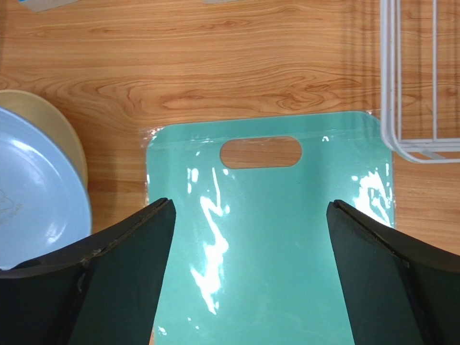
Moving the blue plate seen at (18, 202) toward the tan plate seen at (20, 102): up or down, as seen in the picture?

up

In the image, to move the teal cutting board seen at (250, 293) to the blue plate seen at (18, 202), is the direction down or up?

up

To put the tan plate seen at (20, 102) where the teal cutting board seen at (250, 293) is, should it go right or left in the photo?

right

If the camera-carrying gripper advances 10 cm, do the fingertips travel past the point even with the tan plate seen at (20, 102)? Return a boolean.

False

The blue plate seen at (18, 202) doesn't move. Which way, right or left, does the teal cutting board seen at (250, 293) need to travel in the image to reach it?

left

